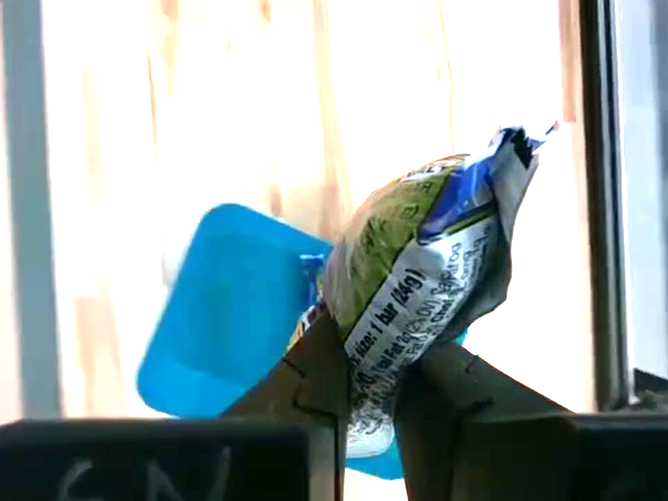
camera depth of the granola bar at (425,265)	71 millimeters
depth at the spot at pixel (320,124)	342 millimeters
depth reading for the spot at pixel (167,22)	313 millimeters
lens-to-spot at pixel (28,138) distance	293 millimeters
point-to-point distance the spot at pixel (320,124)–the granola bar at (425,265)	289 millimeters
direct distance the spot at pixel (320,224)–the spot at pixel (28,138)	204 millimeters
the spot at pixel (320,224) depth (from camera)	343 millimeters
